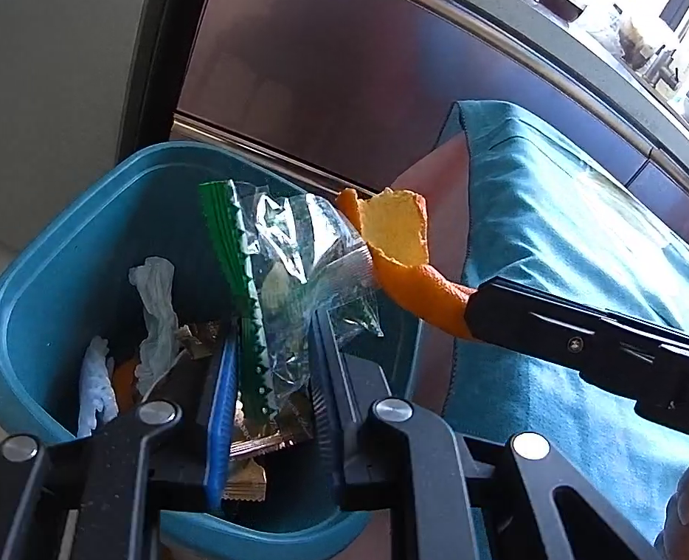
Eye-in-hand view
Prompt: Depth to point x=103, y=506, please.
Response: Approximately 2.2 in

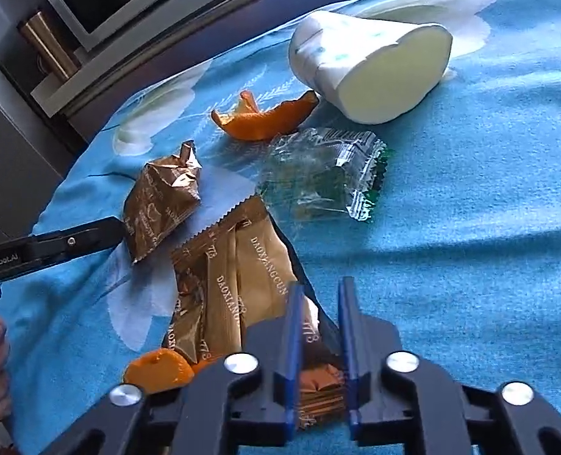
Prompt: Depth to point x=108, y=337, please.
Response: Approximately 7.8 in

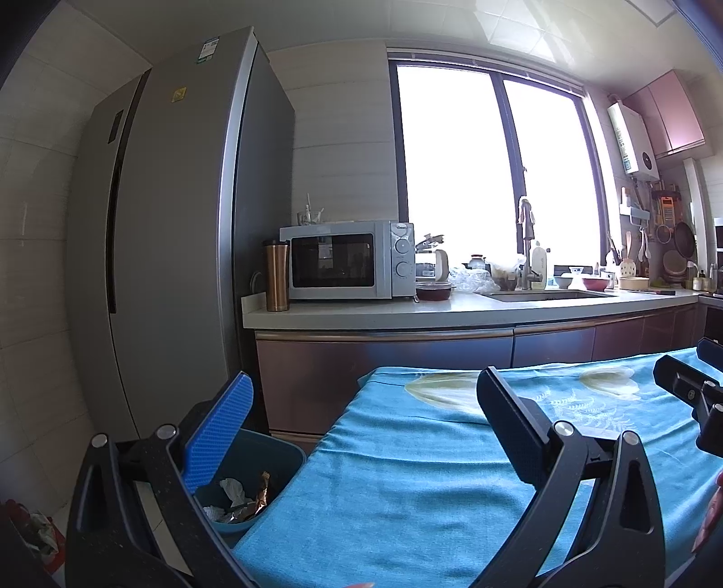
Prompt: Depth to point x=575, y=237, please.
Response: Approximately 51.8 in

